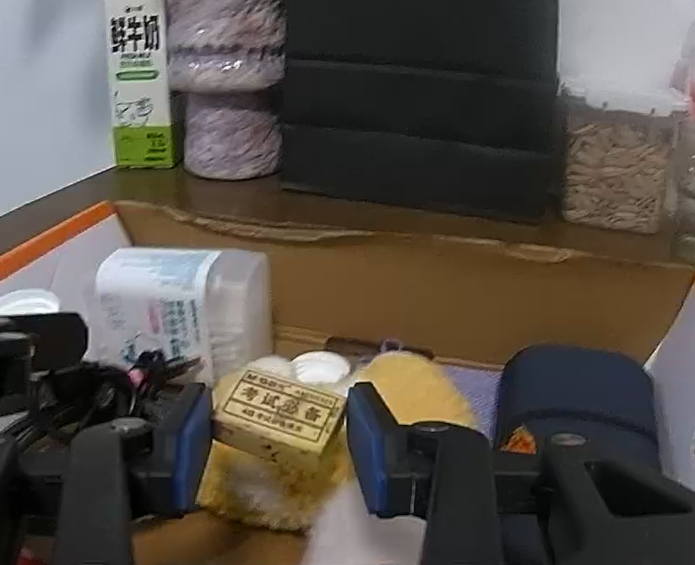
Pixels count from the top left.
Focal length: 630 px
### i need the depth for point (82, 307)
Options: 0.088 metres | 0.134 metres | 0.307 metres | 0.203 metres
0.307 metres

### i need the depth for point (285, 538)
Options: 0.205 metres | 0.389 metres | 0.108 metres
0.205 metres

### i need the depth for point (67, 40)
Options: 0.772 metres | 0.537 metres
0.772 metres

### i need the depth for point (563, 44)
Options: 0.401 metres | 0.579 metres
0.579 metres

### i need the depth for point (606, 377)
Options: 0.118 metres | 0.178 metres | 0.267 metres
0.267 metres

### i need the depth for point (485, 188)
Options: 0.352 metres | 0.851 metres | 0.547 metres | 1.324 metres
0.547 metres

